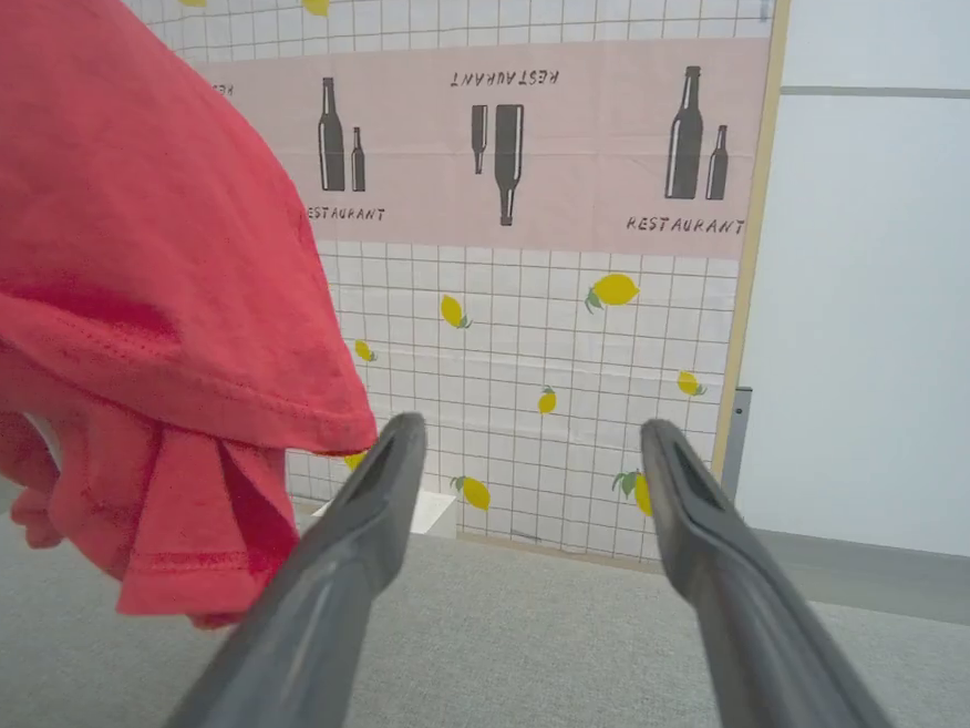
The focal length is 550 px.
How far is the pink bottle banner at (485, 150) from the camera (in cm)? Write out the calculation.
True span: about 30.2 cm
Opposite edges: (483, 48), (488, 246)
Span in pixels = sqrt((488 - 483)^2 + (246 - 48)^2) = 198 px
Depth = focal length * true span / span in pixels = 550 * 30.2 / 198 = 83.9 cm
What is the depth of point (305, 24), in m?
0.899
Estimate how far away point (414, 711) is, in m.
0.308
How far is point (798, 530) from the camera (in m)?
1.030
